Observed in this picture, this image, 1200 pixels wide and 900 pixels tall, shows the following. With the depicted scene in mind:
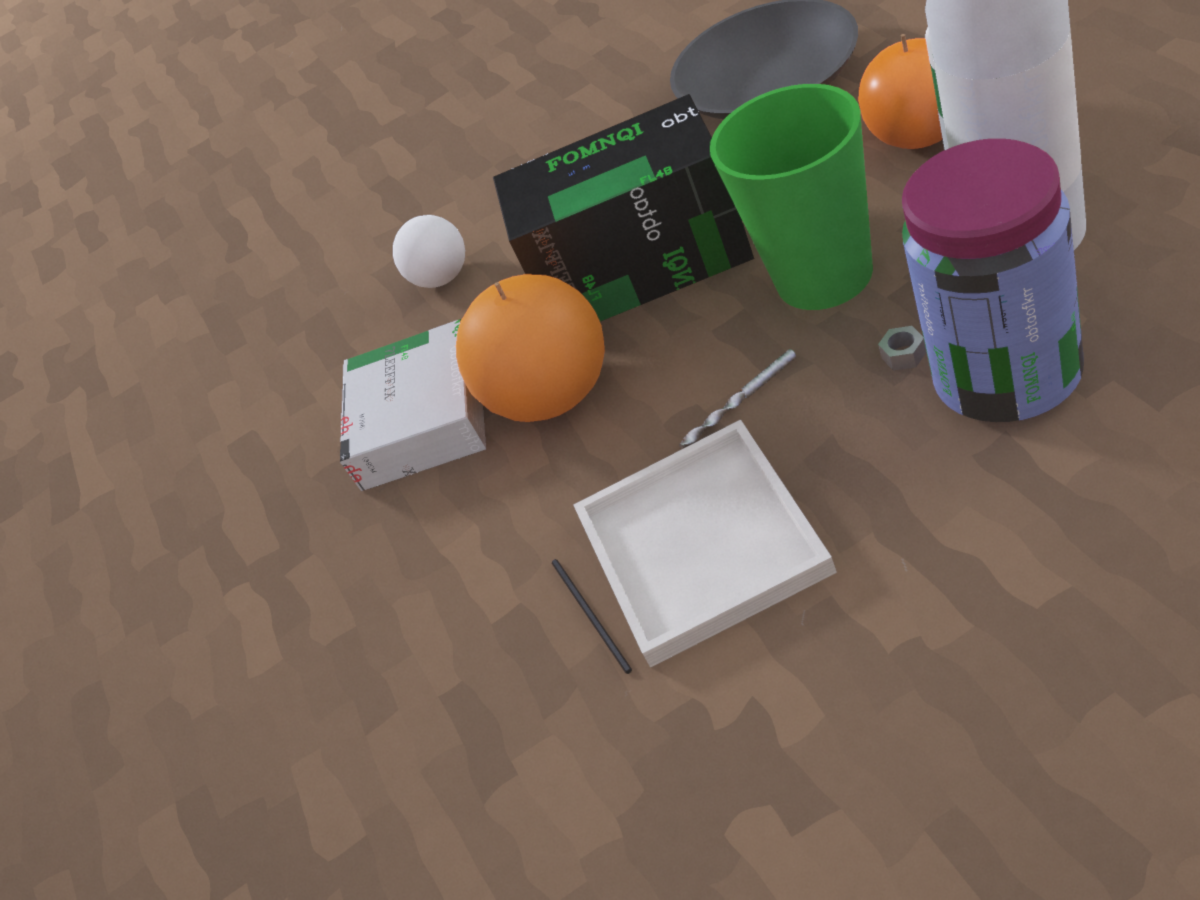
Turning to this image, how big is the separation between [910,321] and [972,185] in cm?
13.2

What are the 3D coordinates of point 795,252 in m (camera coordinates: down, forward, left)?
(-0.099, 0.638, -0.098)

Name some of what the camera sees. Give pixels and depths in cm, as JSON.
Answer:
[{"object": "tray", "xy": [701, 542], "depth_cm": 59.0}, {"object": "nut", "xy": [901, 340], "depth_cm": 63.1}]

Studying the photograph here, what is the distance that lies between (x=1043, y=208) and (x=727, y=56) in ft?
1.31

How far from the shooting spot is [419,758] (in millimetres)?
567

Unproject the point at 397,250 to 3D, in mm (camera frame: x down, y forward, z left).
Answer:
(-122, 777, 124)

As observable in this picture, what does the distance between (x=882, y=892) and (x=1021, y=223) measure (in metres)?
0.26

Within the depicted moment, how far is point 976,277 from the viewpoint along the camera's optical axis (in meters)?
0.51

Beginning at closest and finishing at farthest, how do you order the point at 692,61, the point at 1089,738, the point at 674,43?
1. the point at 1089,738
2. the point at 692,61
3. the point at 674,43

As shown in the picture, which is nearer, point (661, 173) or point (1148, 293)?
point (1148, 293)

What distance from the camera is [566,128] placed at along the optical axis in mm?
876

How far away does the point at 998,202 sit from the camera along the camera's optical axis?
19.97 inches

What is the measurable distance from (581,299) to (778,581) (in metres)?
0.19

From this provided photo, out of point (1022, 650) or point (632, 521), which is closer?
point (1022, 650)

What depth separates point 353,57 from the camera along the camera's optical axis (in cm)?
106.2

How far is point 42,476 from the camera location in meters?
0.81

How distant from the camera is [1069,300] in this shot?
0.54 metres

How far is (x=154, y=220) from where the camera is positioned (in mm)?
989
